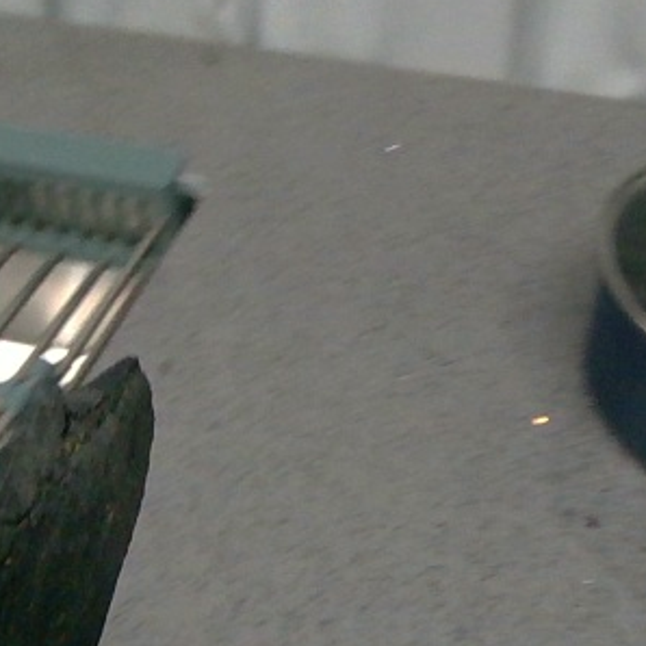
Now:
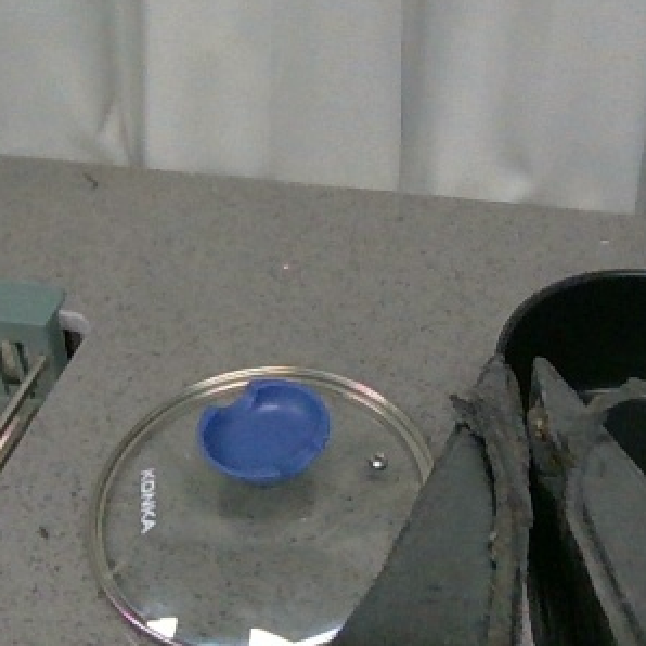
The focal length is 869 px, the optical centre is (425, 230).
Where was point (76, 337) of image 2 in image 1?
[192, 201]
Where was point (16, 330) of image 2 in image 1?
[139, 191]
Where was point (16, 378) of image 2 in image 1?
[138, 236]
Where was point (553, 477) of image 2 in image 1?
on the gripper
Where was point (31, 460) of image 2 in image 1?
[153, 306]
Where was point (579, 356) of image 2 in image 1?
out of view
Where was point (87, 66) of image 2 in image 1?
out of view
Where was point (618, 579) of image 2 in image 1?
on the gripper
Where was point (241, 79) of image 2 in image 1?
out of view
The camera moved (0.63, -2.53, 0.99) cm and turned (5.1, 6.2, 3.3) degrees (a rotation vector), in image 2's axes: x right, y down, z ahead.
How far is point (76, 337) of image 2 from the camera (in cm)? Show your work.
In image 1: (192, 201)
Lens distortion: small
Corrected for the turn = (192, 201) rotated by (-5.1, -6.2, -3.3) degrees = (88, 296)
Disparity in y = 296 - 337 = -41 px
Pixels from centre = 296 - 230 = 66 px
Depth = (focal length * move down - pixels from centre * move ahead) / disparity = (869 * (-2.53) - 66 * 0.99) / (-41) = (-2198.57 - 65.34) / (-41) = -2263.91 / (-41) = 55.2 cm
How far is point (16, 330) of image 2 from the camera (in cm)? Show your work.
In image 1: (139, 191)
Lens distortion: small
Corrected for the turn = (139, 191) rotated by (-5.1, -6.2, -3.3) degrees = (31, 288)
Disparity in y = 288 - 330 = -42 px
Pixels from centre = 288 - 230 = 58 px
Depth = (focal length * move down - pixels from centre * move ahead) / disparity = (869 * (-2.53) - 58 * 0.99) / (-42) = (-2198.57 - 57.42) / (-42) = -2255.99 / (-42) = 53.7 cm
